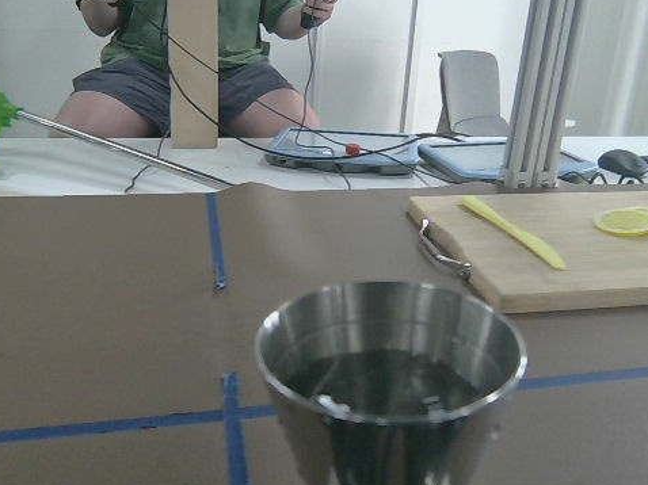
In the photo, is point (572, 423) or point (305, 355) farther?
point (572, 423)

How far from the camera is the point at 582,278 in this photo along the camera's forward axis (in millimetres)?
522

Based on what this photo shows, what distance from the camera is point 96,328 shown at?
17.78 inches

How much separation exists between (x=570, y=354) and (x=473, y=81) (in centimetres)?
198.7

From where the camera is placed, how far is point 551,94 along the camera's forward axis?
744 millimetres

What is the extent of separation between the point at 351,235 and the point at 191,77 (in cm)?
76.1

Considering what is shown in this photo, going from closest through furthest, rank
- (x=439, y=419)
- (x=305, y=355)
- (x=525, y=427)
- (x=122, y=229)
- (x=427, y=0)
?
(x=439, y=419) < (x=305, y=355) < (x=525, y=427) < (x=122, y=229) < (x=427, y=0)

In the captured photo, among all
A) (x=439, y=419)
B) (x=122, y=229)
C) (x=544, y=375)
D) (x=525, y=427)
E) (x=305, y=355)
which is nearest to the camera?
(x=439, y=419)

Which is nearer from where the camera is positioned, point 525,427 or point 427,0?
point 525,427

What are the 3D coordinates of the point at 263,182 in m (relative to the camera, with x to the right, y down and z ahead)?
(-0.107, -0.107, 1.116)

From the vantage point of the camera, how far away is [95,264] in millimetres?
544

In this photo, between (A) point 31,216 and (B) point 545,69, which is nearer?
(A) point 31,216

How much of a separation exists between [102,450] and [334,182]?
0.837 meters

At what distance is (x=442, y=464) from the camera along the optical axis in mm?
167

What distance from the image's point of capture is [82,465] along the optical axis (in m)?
0.328

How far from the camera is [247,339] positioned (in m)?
0.447

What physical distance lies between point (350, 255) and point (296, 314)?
1.290 ft

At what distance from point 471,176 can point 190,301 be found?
749 mm

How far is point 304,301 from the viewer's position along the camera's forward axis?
198 millimetres

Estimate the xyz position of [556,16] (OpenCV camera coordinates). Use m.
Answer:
(0.265, -0.258, 0.705)

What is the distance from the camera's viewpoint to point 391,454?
6.42 inches

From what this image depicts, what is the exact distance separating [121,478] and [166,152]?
1.022m

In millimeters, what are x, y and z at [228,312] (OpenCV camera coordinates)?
(-72, 52, 480)
